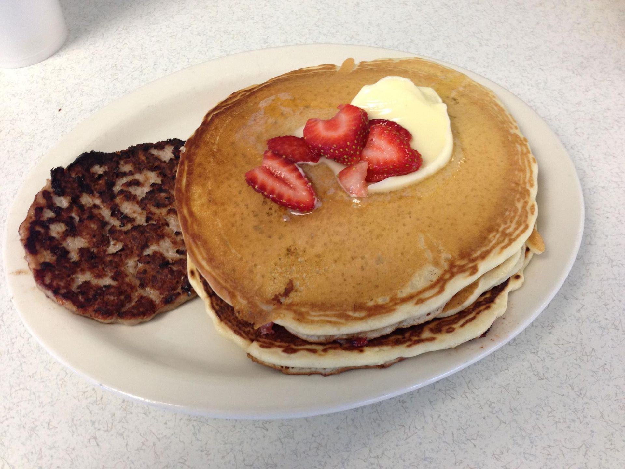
Along the camera's viewing axis, the whipped cream dollop at (412,119) is 356 mm out.
The sliced strawberry at (282,183) lies at roughly 338 mm from the camera.
The camera is separated from the browned sausage patty at (110,234) by 367 mm.
From the viewpoint of this photo, the white oval plate at (192,337) is 346 mm away.
The distance from the camera to the spot at pixel (226,154) is 371 mm.
The estimated distance from the whipped cream dollop at (412,119) to the white oval plate at (192,337) is 157 mm.
